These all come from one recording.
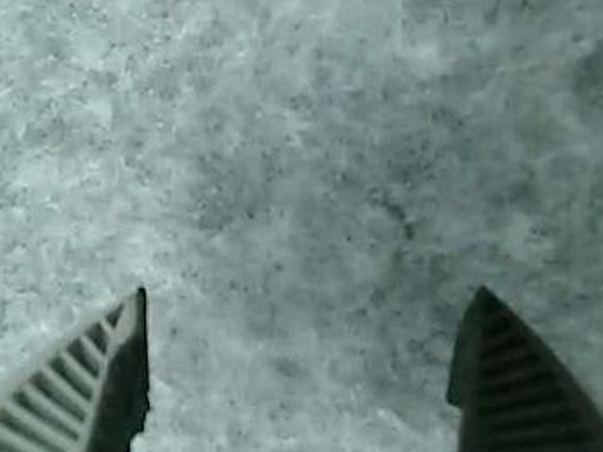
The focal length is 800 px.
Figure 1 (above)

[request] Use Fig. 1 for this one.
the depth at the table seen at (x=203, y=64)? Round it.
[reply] 12cm.
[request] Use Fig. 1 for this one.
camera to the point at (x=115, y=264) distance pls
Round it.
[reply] 13cm.
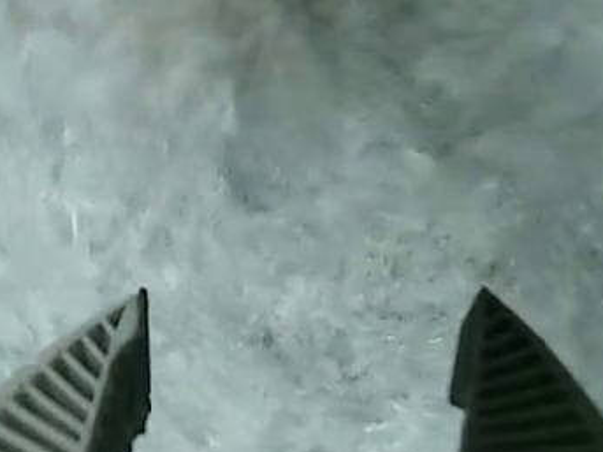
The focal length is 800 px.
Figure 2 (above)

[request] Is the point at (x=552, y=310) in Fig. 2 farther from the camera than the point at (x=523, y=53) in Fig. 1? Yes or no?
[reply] Yes.
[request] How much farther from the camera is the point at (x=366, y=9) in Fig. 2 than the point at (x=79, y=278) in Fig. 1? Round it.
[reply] 4cm.
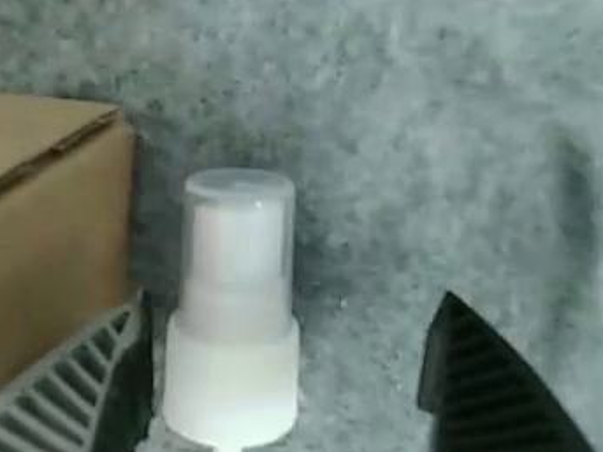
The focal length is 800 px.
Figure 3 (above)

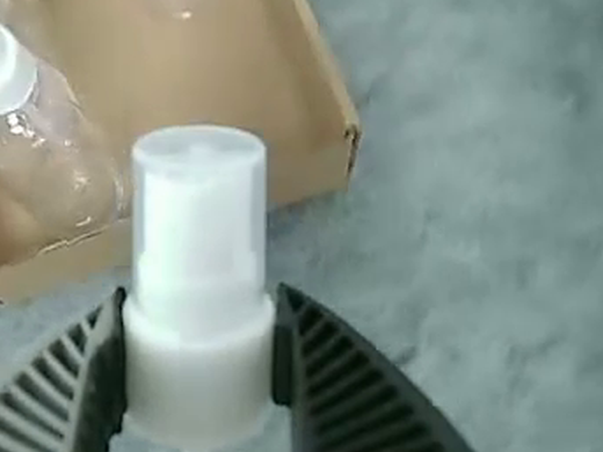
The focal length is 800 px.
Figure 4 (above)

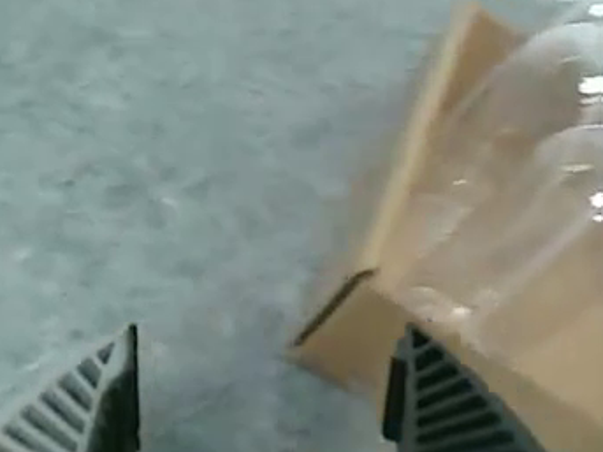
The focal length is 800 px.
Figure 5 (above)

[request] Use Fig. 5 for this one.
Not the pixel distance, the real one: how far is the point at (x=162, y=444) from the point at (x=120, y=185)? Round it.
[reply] 7cm.
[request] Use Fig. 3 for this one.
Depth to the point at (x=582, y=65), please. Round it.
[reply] 13cm.
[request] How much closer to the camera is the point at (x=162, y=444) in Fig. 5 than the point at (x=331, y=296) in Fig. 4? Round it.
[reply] 10cm.
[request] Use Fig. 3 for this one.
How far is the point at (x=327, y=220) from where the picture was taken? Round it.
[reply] 14cm.
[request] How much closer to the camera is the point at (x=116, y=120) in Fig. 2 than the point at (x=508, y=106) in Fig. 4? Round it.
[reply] 12cm.
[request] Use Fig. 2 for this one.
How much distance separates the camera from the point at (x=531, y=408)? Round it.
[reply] 10cm.
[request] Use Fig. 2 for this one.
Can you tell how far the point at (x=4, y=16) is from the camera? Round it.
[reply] 18cm.
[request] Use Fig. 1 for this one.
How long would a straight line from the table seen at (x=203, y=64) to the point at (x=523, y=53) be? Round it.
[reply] 5cm.
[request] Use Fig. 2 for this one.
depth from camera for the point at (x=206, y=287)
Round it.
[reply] 19cm.
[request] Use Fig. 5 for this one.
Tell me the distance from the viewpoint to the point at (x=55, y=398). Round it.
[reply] 10cm.
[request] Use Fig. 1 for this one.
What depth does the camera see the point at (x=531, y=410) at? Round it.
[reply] 10cm.
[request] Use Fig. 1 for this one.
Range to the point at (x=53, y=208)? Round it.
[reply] 13cm.
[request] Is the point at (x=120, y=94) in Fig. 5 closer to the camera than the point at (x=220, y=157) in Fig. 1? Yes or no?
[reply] No.
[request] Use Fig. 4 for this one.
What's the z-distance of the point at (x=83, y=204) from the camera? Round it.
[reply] 28cm.
